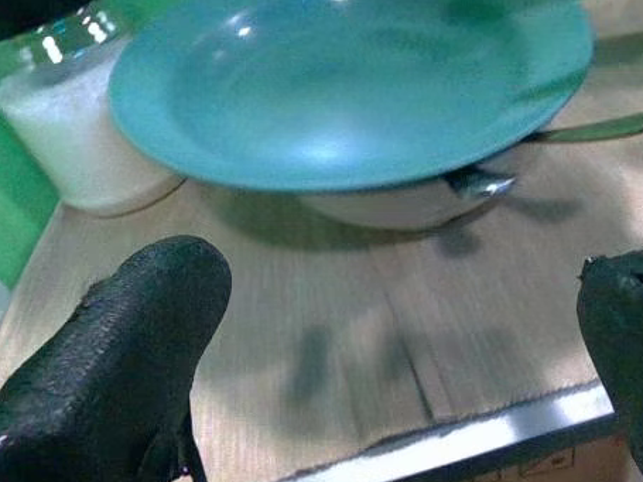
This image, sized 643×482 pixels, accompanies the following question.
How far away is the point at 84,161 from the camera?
0.363 metres

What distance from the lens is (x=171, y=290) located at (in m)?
0.083

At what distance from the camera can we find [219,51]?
316mm

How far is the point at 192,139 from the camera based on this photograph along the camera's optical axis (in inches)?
10.23

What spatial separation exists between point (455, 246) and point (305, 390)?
3.80 inches

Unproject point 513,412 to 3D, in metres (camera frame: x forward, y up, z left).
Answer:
(0.212, -0.063, -0.071)

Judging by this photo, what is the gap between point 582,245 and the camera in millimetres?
252

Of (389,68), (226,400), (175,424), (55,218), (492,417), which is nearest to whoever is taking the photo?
(175,424)

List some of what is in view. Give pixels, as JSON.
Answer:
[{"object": "pale bowl", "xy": [389, 205]}, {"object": "plate", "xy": [348, 65]}]

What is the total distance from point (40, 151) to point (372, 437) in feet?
0.904

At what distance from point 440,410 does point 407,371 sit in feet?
0.072

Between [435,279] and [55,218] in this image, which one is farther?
[55,218]

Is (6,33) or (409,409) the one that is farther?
(6,33)

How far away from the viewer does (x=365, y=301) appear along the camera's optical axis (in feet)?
0.870

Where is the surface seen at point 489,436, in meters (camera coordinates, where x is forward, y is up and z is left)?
(0.210, -0.071, -0.061)

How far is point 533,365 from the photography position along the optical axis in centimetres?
22.1

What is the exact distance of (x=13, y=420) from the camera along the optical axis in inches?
2.32

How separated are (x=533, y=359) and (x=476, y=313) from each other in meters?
0.031
